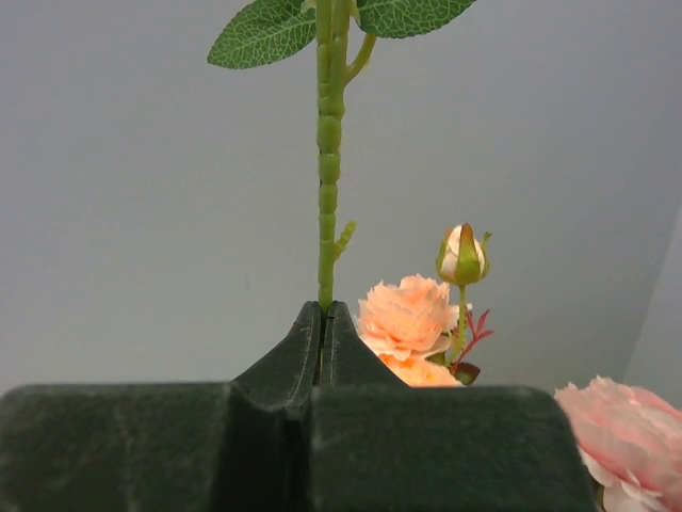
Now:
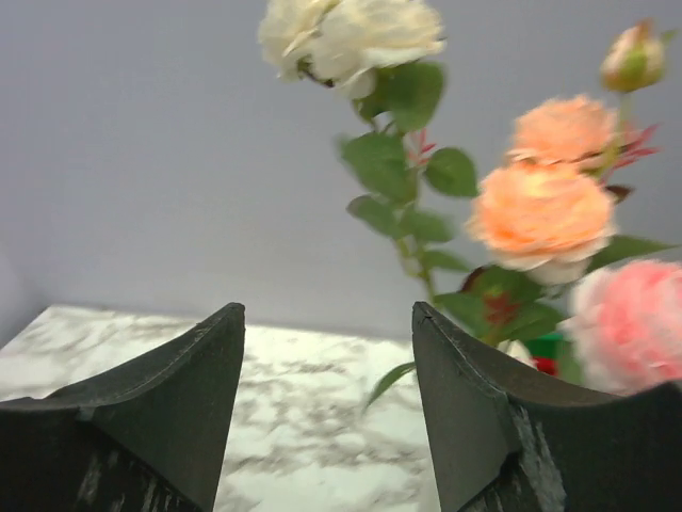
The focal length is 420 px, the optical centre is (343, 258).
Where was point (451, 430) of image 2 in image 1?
on the gripper
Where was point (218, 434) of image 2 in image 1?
on the gripper
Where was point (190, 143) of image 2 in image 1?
[33, 294]
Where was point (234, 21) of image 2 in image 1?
[81, 171]
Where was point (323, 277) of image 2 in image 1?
hidden
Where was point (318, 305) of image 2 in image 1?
hidden
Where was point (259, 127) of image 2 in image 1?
[117, 273]
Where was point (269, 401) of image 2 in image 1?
out of view
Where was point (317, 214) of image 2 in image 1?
[192, 357]
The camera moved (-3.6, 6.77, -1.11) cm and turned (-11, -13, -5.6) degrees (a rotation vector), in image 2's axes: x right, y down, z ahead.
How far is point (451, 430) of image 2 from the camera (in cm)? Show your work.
Match in image 1: it moves with the camera, so can't triangulate
Estimated depth ≈ 9.5 cm
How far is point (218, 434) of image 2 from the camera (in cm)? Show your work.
Match in image 1: it moves with the camera, so can't triangulate
Estimated depth ≈ 11.6 cm
